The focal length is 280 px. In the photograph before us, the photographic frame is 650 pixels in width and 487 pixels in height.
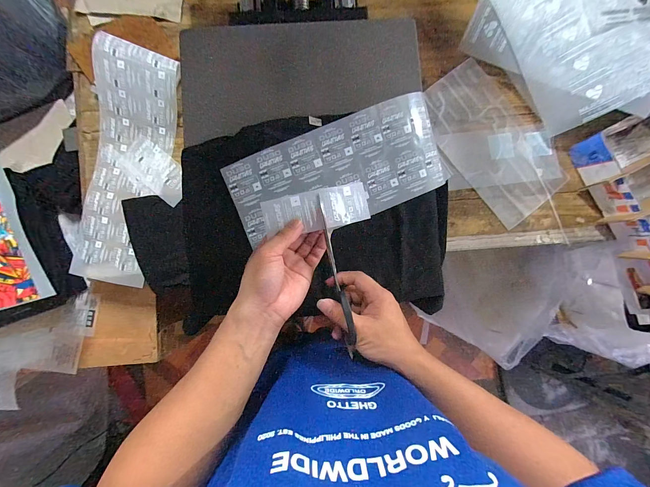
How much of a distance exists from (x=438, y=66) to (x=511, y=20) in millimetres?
136

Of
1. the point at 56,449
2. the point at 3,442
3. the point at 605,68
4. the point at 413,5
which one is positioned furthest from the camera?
the point at 56,449

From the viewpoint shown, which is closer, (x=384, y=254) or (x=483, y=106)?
(x=384, y=254)

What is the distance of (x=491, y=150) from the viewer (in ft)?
1.952

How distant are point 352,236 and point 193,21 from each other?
572mm

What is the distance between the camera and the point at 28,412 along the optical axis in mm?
867

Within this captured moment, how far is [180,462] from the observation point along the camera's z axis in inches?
10.28

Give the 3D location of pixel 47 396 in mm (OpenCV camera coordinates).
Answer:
(-904, 498, 917)

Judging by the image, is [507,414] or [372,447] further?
[507,414]

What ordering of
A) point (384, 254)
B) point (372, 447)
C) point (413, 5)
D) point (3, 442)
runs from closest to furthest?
point (372, 447), point (384, 254), point (413, 5), point (3, 442)

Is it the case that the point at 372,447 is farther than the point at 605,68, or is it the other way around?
the point at 605,68

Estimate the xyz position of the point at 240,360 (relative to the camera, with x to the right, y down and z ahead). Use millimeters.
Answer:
(-89, 123, 296)

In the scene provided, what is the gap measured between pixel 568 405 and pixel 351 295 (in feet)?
5.635

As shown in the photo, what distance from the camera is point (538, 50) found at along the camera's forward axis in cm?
52.6

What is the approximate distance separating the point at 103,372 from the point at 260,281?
4.134 ft

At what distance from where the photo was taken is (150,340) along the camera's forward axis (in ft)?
2.087

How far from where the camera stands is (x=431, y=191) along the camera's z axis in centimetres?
44.7

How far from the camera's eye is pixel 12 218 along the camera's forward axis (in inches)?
19.26

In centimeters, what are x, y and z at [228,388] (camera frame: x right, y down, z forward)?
(-9.9, 14.8, 28.7)

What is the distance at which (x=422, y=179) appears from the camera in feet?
1.443

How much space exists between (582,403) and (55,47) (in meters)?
2.314

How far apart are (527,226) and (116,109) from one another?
0.858 metres

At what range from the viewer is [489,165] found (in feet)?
1.941
